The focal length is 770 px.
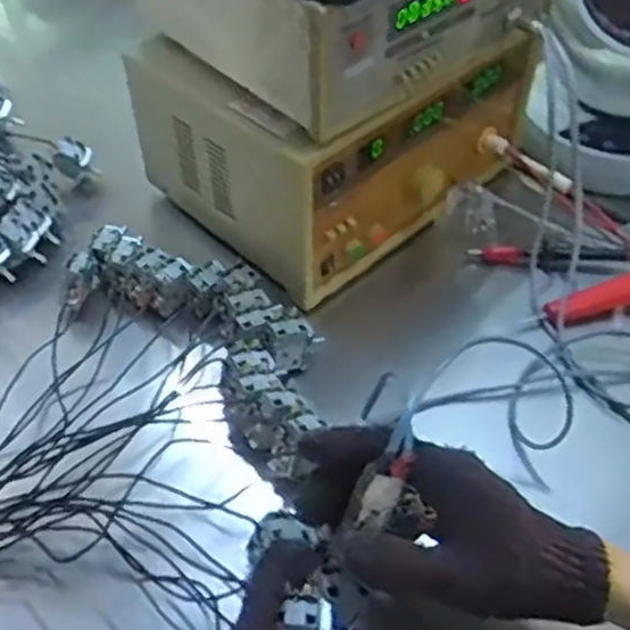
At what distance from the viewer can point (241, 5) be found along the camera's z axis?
0.566 meters

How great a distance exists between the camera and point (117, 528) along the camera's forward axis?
1.806 ft

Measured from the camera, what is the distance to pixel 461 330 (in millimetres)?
762

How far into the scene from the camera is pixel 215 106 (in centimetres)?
64.7

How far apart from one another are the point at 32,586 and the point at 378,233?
1.336 feet

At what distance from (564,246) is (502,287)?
0.239ft

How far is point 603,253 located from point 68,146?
1.813 feet

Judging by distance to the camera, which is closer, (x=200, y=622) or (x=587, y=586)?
(x=587, y=586)

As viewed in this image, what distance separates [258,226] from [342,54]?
0.673 feet

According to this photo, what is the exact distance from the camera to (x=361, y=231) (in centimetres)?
70.1

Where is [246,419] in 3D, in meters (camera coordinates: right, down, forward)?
(-0.054, 0.079, 0.598)

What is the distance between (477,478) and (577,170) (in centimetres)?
43.6

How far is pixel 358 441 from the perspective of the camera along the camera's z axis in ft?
1.532

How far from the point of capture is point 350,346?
31.41 inches

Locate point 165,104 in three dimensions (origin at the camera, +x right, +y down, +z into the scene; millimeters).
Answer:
(-139, -196, 698)

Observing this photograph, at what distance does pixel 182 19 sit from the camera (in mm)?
642

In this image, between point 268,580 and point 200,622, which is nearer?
point 268,580

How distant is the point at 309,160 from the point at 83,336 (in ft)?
0.887

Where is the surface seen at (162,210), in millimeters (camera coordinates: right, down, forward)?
(-166, -113, 821)

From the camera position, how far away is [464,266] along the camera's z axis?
2.517 ft

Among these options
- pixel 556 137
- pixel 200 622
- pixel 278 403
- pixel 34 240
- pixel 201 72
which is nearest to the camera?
pixel 200 622

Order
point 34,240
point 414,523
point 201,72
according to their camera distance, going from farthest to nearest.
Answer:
point 34,240
point 201,72
point 414,523
